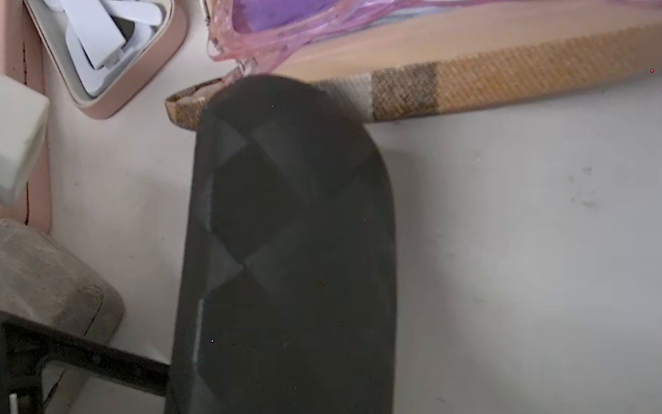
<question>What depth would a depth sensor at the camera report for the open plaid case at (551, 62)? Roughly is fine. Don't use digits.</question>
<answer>Sixteen centimetres</answer>
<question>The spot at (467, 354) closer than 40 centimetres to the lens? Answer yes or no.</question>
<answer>Yes</answer>
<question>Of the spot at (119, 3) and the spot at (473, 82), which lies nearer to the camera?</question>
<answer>The spot at (473, 82)</answer>
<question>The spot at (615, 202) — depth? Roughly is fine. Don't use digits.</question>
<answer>Seventeen centimetres</answer>
